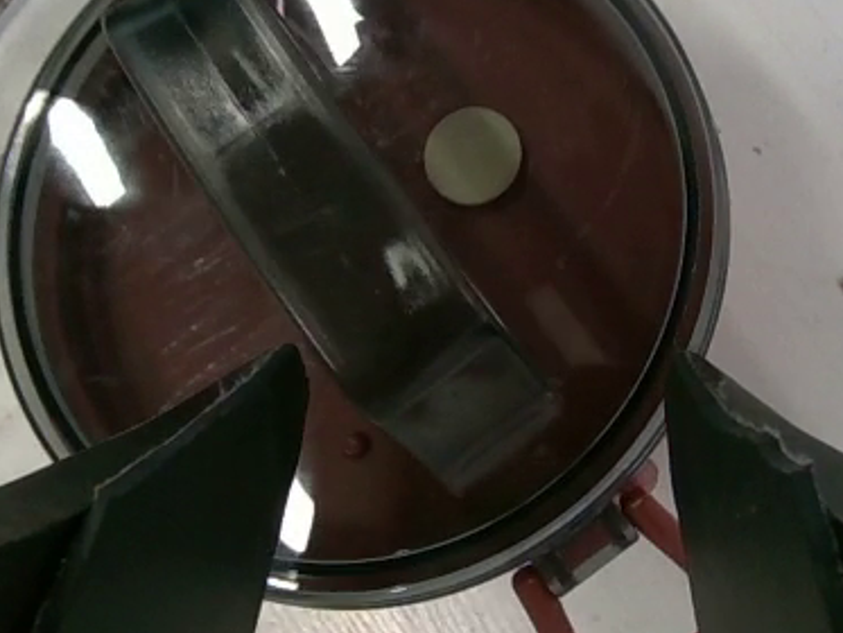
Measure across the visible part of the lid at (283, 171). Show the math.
Real span ≈ 13.8 cm
Opposite edges: (69, 33), (657, 411)
Apparent span = √((657 − 69)² + (411 − 33)²) = 699 px
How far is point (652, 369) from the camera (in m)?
0.158
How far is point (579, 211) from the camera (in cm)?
17.6
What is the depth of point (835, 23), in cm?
31.7
